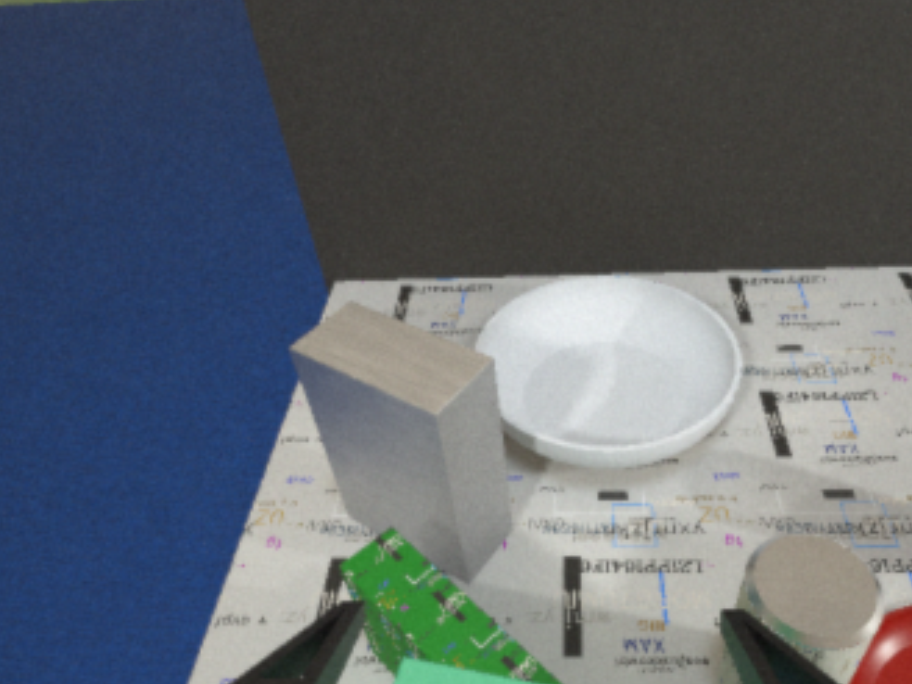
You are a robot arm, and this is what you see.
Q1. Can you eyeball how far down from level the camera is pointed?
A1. about 39°

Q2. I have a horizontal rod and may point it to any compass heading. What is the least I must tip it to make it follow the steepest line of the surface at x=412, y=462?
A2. about 90°

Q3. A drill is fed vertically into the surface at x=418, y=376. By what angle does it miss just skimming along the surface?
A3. about 90°

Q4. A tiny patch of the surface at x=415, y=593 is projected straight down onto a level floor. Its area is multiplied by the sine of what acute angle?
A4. about 90°

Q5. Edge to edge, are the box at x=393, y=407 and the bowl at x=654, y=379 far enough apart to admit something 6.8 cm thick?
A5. nope

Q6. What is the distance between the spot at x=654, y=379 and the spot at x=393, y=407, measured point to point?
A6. about 29.1 cm

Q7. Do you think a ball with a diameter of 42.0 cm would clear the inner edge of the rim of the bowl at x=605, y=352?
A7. nope

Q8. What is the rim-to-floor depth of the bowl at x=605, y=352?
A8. about 4.6 cm

